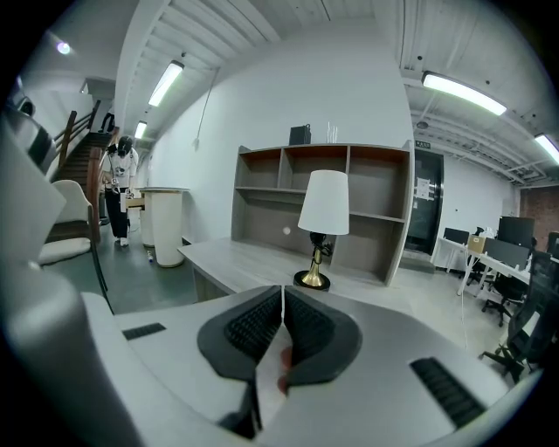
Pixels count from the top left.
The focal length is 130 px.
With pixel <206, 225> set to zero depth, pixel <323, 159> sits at -44.1cm.
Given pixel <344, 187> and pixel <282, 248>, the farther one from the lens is pixel <282, 248>.
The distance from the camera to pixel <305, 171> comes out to 49.8cm.
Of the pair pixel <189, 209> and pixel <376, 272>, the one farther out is pixel <189, 209>.
